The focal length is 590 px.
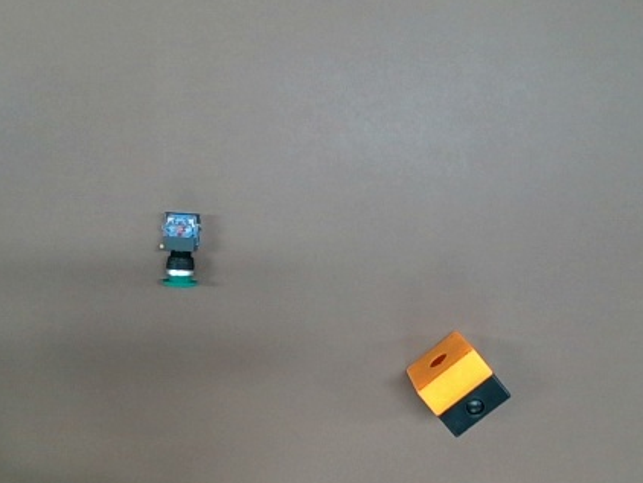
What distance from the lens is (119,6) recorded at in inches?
23.82

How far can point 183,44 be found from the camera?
0.611m

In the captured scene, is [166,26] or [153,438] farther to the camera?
[153,438]

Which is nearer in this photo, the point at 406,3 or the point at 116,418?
the point at 406,3

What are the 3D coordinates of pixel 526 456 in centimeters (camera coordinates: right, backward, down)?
(24.0, -67.5, 25.1)

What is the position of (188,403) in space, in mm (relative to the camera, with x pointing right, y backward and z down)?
(-152, -658, 185)

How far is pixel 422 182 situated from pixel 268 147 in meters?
0.166

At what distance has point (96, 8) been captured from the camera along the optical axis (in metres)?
0.605

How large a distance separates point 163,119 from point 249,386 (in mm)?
304

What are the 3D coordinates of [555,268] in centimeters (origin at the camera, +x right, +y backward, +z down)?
(25.5, -64.8, 3.1)

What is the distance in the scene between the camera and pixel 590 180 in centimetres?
63.7

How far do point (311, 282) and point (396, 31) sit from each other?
27.3cm

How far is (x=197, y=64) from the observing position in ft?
2.012

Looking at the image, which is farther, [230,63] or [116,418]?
[116,418]

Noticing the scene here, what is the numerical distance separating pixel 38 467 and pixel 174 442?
0.165 metres

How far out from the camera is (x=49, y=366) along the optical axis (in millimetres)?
649

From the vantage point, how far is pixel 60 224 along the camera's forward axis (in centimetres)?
63.0

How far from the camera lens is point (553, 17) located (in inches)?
24.25

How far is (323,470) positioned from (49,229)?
410mm

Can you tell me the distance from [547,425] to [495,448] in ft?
0.213

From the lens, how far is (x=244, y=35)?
24.06 inches
